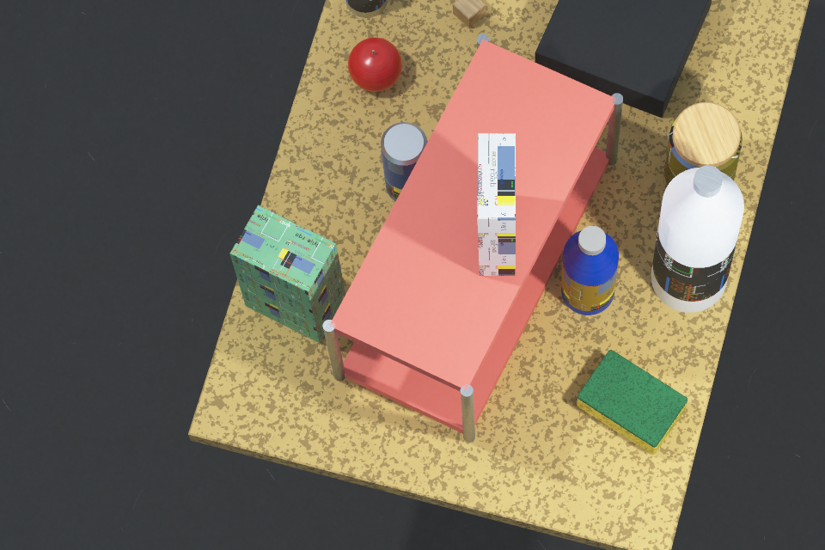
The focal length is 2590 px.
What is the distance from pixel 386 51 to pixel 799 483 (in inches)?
38.46

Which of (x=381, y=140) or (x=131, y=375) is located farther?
(x=131, y=375)

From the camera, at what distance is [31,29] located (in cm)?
388.9

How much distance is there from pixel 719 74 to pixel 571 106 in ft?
0.932

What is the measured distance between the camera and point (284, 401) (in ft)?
9.746

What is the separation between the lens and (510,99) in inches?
113.62

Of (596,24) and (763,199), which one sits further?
(763,199)

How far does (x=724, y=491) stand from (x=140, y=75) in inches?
41.81

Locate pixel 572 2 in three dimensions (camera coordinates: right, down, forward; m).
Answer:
(0.190, -0.323, 3.069)

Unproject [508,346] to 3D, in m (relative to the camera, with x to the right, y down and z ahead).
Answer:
(0.110, 0.082, 2.965)

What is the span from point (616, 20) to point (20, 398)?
44.51 inches

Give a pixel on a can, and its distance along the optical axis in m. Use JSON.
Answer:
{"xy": [400, 155], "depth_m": 2.922}

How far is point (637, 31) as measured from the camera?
3.053m

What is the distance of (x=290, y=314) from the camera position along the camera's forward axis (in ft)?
9.650

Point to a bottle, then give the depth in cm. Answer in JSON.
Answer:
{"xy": [696, 239], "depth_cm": 276.6}

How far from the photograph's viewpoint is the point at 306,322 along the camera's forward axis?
2939mm

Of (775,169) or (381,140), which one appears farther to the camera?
(775,169)

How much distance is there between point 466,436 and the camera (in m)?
2.927

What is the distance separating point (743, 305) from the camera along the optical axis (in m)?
3.704
